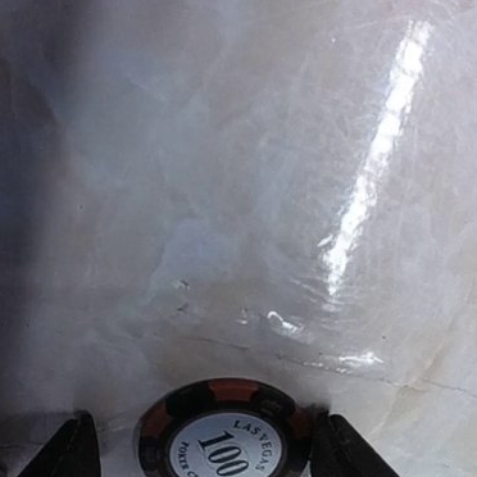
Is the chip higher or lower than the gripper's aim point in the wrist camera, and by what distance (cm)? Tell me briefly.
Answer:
0.2 centimetres down relative to the gripper axis.
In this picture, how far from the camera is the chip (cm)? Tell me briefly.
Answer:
9.4 centimetres from the camera.
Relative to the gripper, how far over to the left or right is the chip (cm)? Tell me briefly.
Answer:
0.5 centimetres to the right, approximately.
